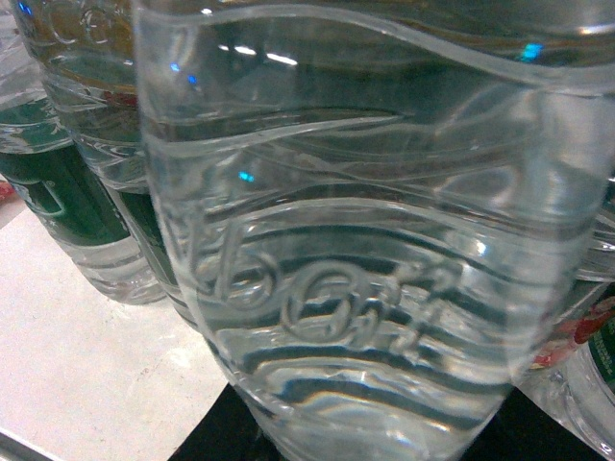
Comparing the surface at 69,293 with the surface at 90,265, the object at greater depth is the surface at 69,293.
Of the surface at 61,91 and the surface at 110,394, the camera is farther from the surface at 110,394.
The surface at 46,43 is at a depth of 11 cm.
From where the picture was taken, the surface at 23,272 is about 26 cm away.
